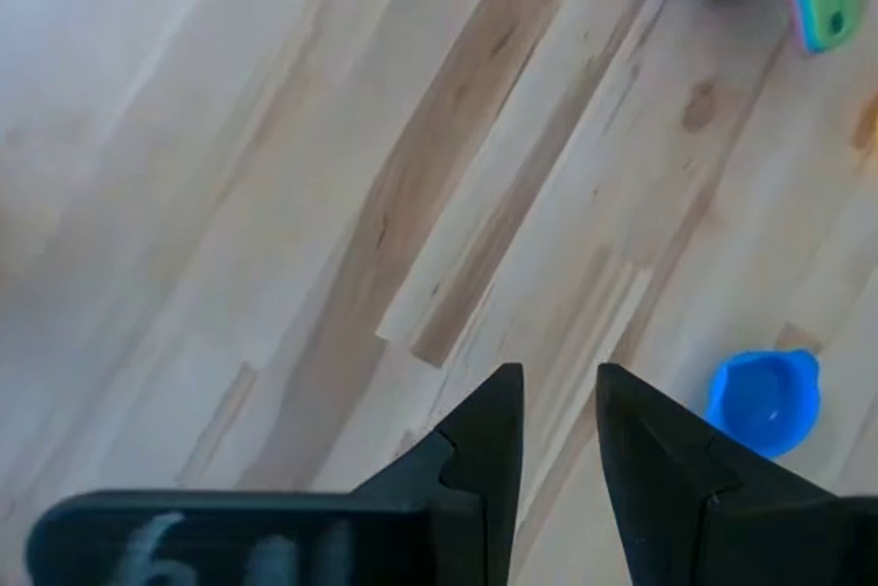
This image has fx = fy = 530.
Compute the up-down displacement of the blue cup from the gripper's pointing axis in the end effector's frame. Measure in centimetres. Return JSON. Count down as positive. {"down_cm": 11.7}
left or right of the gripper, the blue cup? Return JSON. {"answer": "right"}
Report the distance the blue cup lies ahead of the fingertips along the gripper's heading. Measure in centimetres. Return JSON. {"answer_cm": 18.1}
